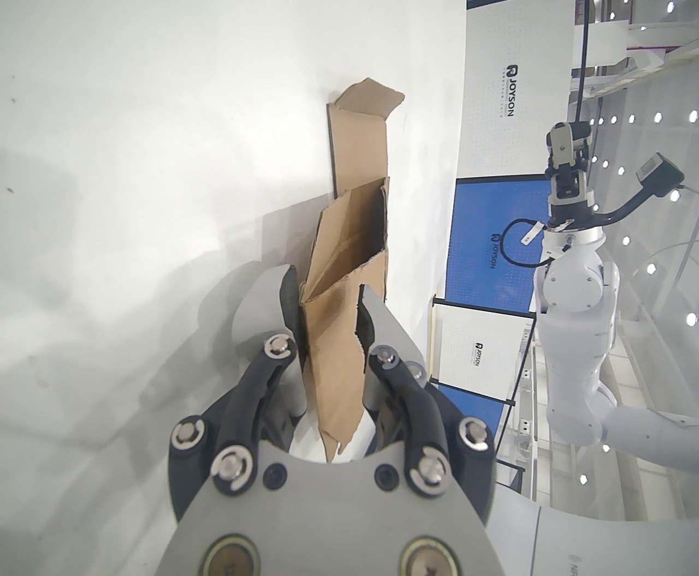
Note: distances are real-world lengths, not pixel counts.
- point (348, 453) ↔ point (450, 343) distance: 369.2 centimeters
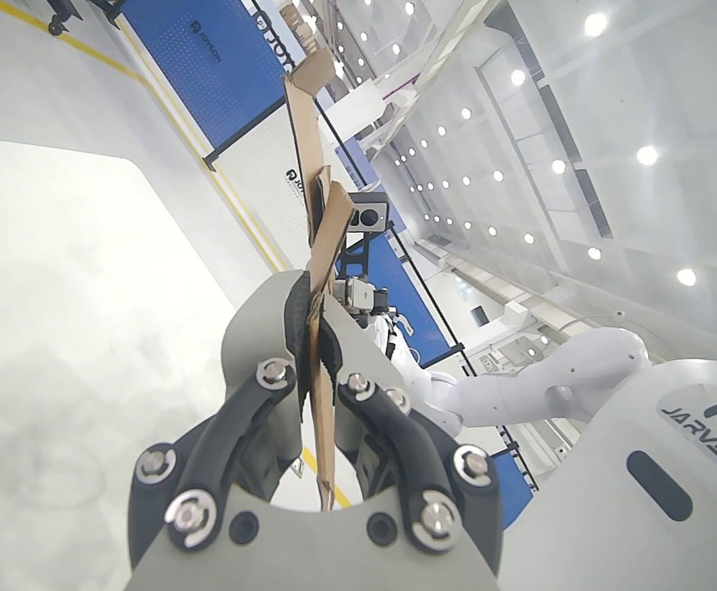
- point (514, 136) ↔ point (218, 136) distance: 468.1 centimeters
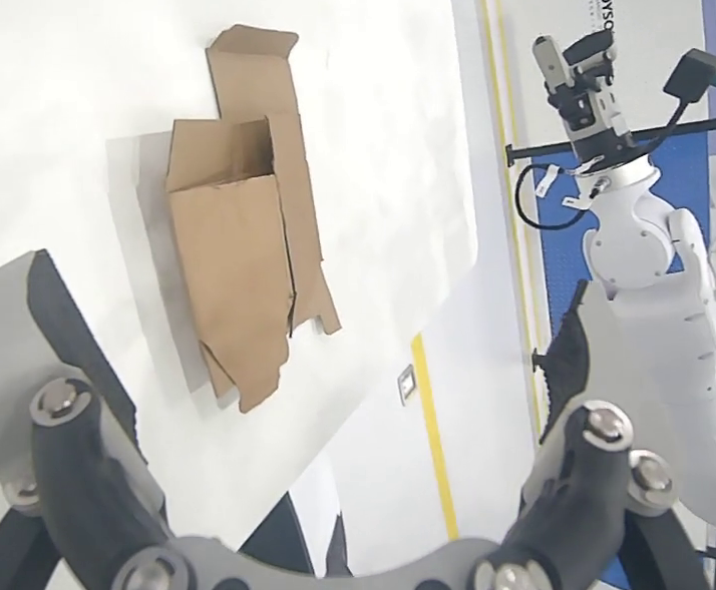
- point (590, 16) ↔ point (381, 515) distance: 265.2 centimeters
